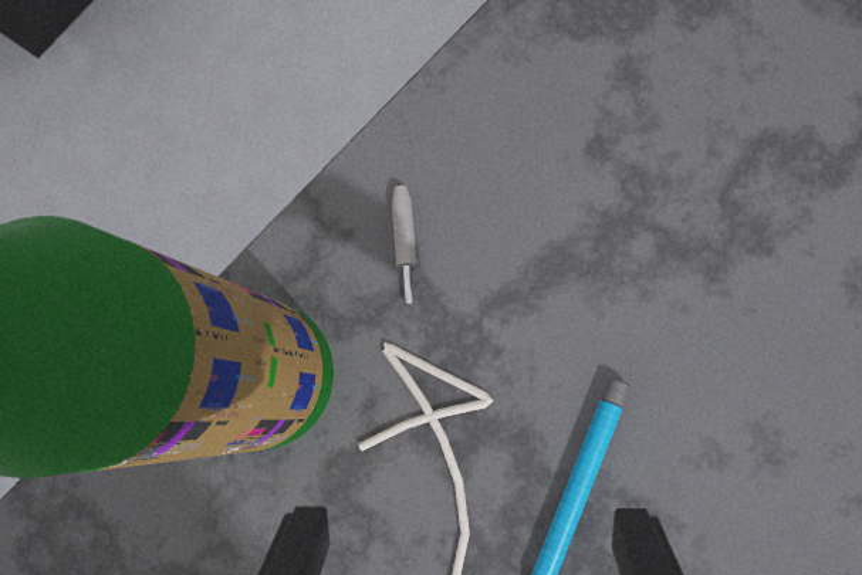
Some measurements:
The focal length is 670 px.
Q: If the gripper moves 9 centimeters in the direction it points, is it still short of the plug, or not?
a: No b: Yes
A: b
Q: Give me the in-plane correction for aiming the gripper at the bottle.
a: left 8 centimeters; up 4 centimeters b: right 8 centimeters; down 4 centimeters c: left 8 centimeters; down 4 centimeters d: right 8 centimeters; up 4 centimeters
A: a
Q: how much further forward from the fingertips to point (408, 199)
a: 17 centimeters b: 26 centimeters c: 40 centimeters
A: a
Q: Tell me if the plug is further right than the fingers.
a: No b: Yes
A: a
Q: Along the approach direction, how far is the pen past the fingertips?
a: 15 centimeters b: 6 centimeters c: 10 centimeters d: 4 centimeters
A: c
